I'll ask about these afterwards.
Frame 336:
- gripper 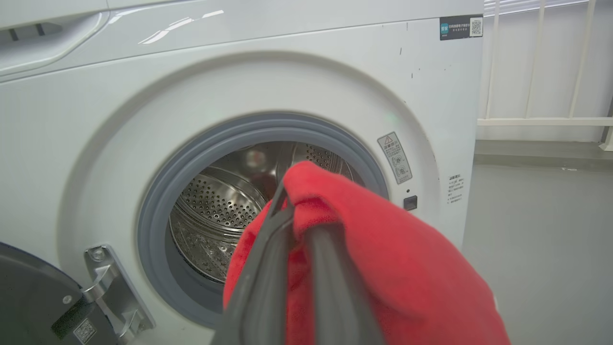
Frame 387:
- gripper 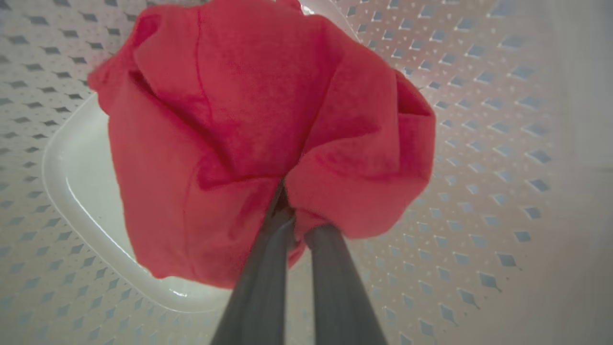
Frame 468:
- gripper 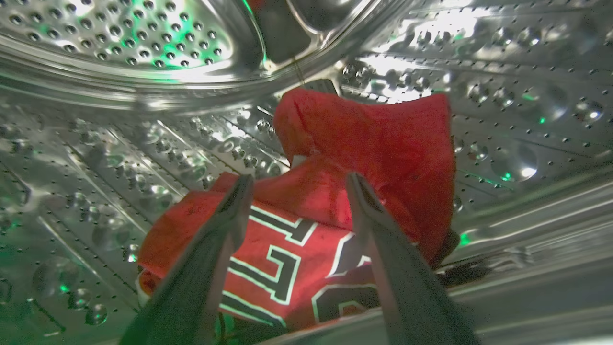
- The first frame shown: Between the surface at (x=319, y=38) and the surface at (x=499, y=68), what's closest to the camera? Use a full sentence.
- Comparing the surface at (x=319, y=38) and the surface at (x=499, y=68), the smaller distance from the camera belongs to the surface at (x=319, y=38).
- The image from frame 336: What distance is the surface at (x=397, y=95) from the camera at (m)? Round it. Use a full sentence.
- The surface at (x=397, y=95) has a depth from the camera of 0.28 meters.
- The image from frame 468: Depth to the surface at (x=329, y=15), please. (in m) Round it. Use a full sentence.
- Judging by eye, the surface at (x=329, y=15) is 0.28 meters from the camera.
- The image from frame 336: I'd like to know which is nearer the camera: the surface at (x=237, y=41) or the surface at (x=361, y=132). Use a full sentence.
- Of the two, the surface at (x=237, y=41) and the surface at (x=361, y=132), the one nearest the camera is the surface at (x=237, y=41).
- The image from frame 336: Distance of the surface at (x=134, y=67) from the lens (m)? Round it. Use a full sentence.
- The surface at (x=134, y=67) appears at a camera distance of 0.21 meters.
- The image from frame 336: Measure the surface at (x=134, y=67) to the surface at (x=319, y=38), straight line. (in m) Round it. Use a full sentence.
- The real-world distance between the surface at (x=134, y=67) and the surface at (x=319, y=38) is approximately 0.17 meters.
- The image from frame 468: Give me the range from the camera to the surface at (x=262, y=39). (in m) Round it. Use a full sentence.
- The surface at (x=262, y=39) appears at a camera distance of 0.28 meters.
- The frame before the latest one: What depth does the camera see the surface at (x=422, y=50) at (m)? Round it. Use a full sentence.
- From the lens, the surface at (x=422, y=50) is about 0.14 meters away.
